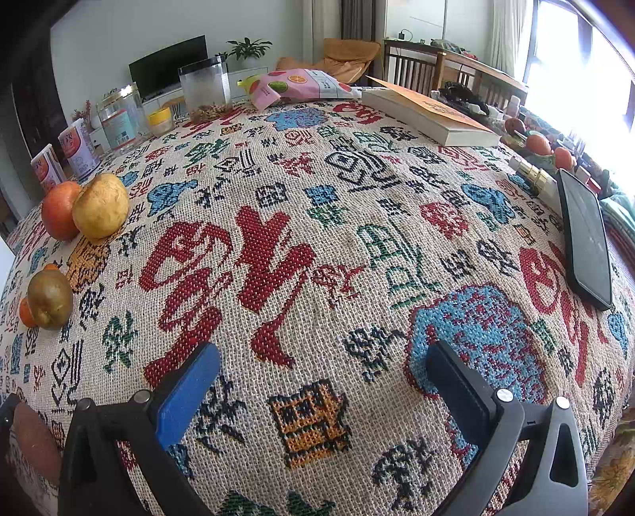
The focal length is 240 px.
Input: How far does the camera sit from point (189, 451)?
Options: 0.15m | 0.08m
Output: 0.08m
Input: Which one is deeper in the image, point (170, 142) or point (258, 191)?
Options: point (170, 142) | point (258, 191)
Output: point (170, 142)
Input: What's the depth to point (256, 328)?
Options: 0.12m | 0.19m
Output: 0.12m
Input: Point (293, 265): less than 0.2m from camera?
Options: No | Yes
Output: Yes
